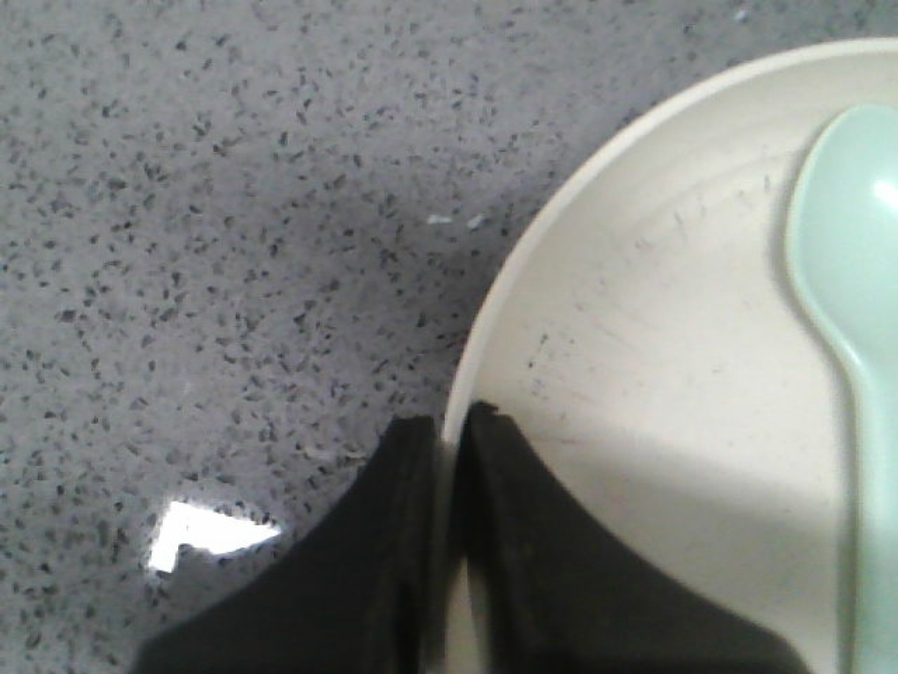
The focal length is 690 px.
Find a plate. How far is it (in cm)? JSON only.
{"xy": [643, 340], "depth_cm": 14.7}
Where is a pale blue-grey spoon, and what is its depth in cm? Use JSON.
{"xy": [843, 211], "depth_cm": 14.9}
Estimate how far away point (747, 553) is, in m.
0.143
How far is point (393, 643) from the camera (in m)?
0.071
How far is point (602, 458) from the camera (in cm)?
14.4
